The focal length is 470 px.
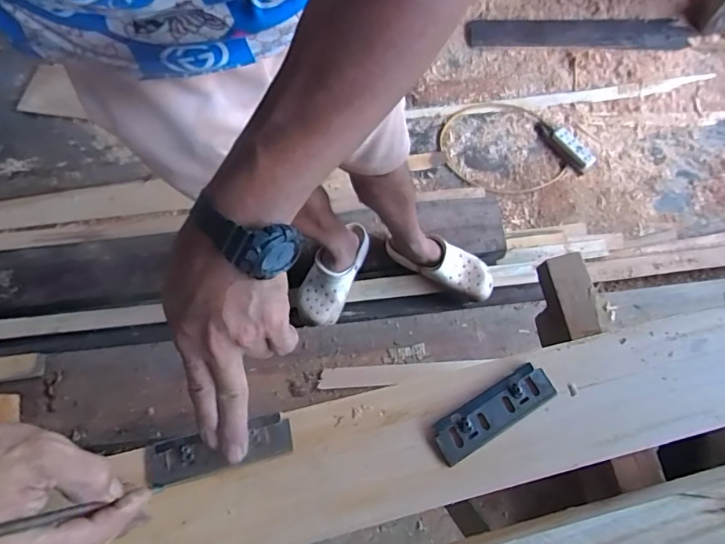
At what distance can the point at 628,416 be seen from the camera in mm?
372

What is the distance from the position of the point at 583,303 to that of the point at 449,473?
217 mm

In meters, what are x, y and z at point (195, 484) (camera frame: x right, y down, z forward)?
(-0.127, 0.165, 0.377)

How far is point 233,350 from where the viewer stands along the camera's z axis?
0.36 meters

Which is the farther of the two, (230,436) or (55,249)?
(55,249)

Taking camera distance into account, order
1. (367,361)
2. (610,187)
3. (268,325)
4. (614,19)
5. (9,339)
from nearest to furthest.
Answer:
(268,325) < (367,361) < (9,339) < (610,187) < (614,19)

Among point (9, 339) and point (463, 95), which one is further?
point (463, 95)

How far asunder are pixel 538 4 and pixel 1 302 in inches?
73.16

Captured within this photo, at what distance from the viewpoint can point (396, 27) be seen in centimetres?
27.0

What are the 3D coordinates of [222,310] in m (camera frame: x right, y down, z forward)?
(-0.099, 0.028, 0.348)

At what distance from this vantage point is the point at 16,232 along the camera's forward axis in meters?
1.44

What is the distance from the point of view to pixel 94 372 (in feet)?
3.62

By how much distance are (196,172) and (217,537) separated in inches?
14.79

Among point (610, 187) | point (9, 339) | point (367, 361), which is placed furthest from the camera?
point (610, 187)

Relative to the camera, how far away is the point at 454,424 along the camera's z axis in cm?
37.8

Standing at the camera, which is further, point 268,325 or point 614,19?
point 614,19

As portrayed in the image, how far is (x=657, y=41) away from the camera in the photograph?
1522 millimetres

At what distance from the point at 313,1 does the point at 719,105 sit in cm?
171.8

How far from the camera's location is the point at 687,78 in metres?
1.45

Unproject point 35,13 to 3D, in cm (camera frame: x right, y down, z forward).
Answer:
(-25.9, -20.6, 40.2)

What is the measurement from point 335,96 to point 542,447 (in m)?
0.31

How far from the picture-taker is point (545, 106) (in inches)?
58.34

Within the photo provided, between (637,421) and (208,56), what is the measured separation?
1.604 ft
